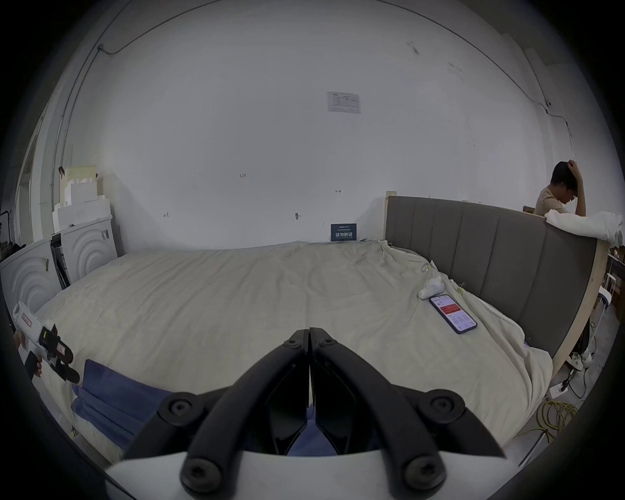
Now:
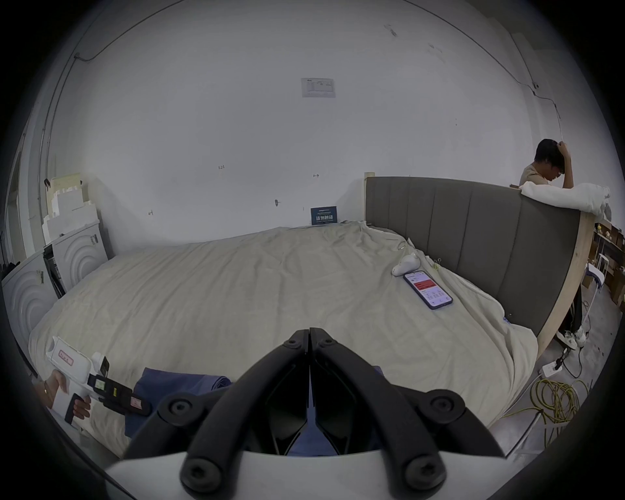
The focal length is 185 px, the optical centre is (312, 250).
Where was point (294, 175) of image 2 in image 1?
[316, 190]
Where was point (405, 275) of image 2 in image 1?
[431, 299]
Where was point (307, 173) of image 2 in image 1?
[330, 188]
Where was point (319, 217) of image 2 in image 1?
[338, 233]
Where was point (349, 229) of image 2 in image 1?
[370, 247]
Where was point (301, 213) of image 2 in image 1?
[321, 228]
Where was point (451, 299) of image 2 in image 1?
[476, 323]
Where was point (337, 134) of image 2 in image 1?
[361, 151]
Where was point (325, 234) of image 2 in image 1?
[346, 251]
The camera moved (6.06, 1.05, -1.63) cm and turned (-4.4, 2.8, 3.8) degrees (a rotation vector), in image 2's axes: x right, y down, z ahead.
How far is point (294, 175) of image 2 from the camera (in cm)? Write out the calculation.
Same point in image 1: (316, 190)
Lens distortion: small
Corrected for the turn = (316, 190) rotated by (4.4, -2.8, -3.8) degrees = (302, 174)
Disparity in x = 302 - 294 = 8 px, too small to triangulate
Estimated depth ≈ 112.8 cm
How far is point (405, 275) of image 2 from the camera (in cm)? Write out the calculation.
Same point in image 1: (431, 299)
Lens distortion: too large to triangulate
Estimated depth ≈ 52.3 cm
